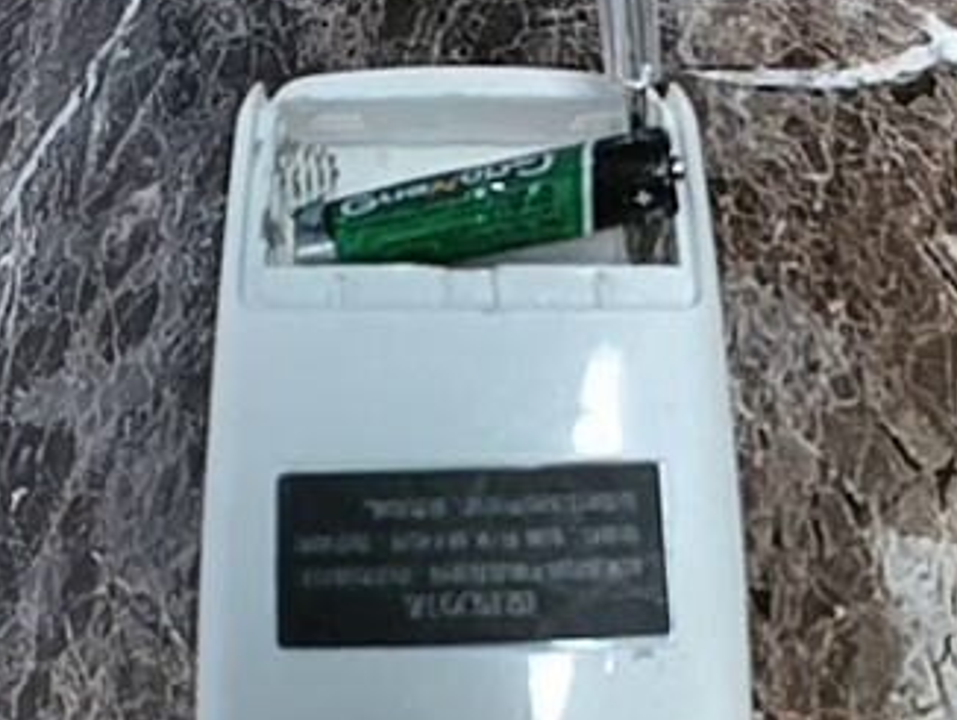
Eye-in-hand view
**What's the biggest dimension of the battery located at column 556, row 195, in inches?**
around 1.7 inches

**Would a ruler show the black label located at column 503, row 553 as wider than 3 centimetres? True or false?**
false

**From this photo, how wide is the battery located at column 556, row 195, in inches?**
around 0.4 inches

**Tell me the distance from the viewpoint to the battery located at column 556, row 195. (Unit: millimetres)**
around 107 millimetres

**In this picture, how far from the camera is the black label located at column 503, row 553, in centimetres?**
around 9.3 centimetres

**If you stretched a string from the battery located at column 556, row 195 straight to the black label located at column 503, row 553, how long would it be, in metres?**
around 0.039 metres

